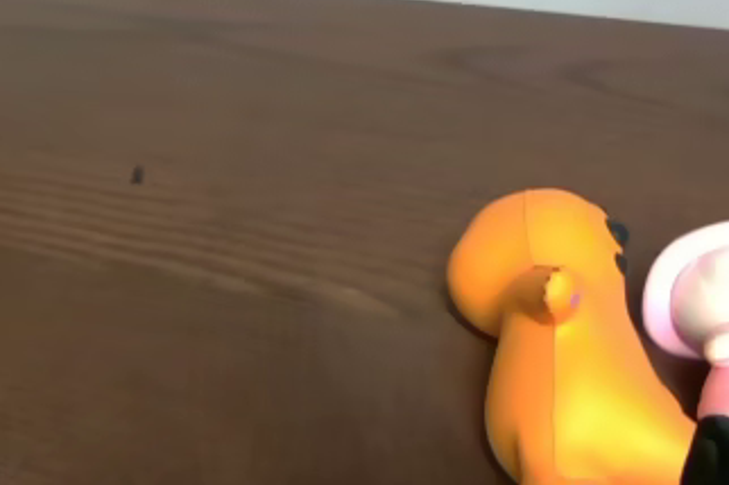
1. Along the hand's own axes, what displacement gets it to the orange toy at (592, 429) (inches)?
right by 3.2 in, down by 3.5 in, forward by 3.9 in
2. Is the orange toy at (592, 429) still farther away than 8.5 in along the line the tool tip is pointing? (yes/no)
no
